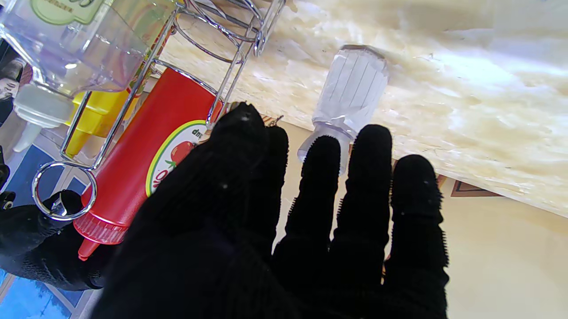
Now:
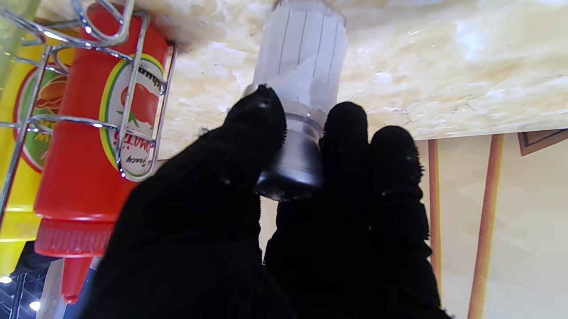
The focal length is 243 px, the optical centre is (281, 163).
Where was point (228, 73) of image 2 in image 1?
[284, 59]
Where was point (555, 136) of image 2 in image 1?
[477, 192]
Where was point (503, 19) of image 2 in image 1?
[479, 119]
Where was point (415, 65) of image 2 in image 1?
[416, 116]
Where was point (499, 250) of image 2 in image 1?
hidden
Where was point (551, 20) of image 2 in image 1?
[503, 132]
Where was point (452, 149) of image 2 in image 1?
hidden
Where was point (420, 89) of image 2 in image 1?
[411, 130]
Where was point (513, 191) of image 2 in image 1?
hidden
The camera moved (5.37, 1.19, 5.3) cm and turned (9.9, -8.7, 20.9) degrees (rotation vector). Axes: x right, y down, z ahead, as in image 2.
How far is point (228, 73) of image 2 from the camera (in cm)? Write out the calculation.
Same point in image 1: (284, 59)
Lens distortion: small
Without the rotation = (284, 59) rotated by (-9.9, 8.7, -20.9) degrees = (291, 104)
Shift in x = 291 − 228 = 63 px
Pixels from centre = 291 − 281 = 10 px
Depth = (focal length × move right − pixels from centre × move ahead) ÷ shift = (243 × 5.37 − 10 × 5.3) ÷ 63 = (1304.91 − 53) ÷ 63 = 1251.91 ÷ 63 = 19.9 cm
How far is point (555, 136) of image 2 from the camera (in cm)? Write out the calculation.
Same point in image 1: (477, 192)
Lens distortion: too large to triangulate
Estimated depth ≈ 26.7 cm
